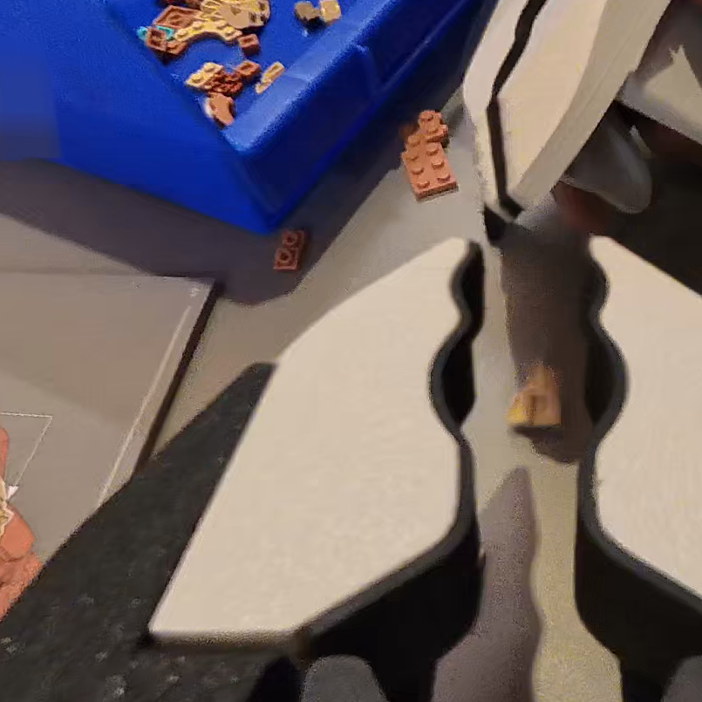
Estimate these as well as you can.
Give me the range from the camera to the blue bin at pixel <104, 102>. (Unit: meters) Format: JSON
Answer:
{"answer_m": 0.236}
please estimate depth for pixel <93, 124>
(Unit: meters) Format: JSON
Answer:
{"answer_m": 0.257}
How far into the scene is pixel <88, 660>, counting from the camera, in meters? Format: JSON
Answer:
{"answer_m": 0.070}
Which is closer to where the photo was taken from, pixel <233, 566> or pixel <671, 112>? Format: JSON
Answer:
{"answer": "pixel <233, 566>"}
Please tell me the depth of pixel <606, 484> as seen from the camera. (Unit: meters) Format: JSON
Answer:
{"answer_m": 0.073}
